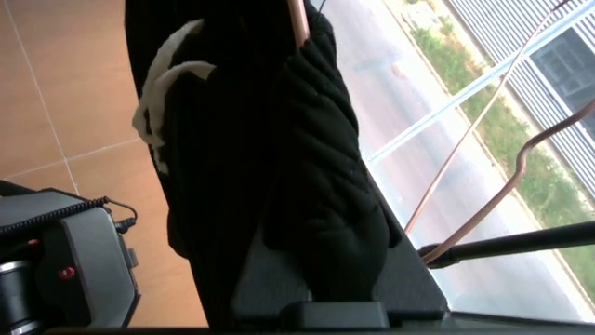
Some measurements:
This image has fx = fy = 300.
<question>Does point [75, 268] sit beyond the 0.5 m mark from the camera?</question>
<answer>Yes</answer>
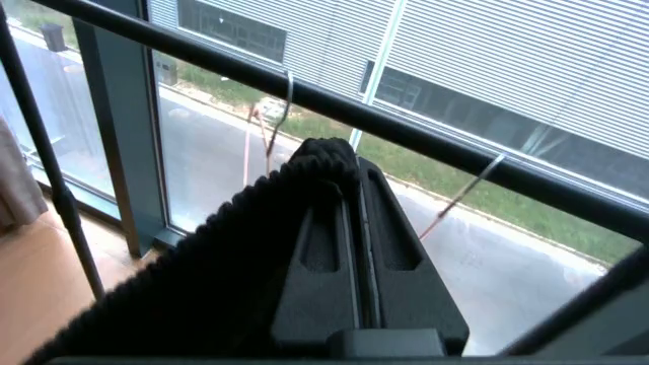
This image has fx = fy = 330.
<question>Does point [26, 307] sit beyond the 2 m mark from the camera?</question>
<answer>No</answer>
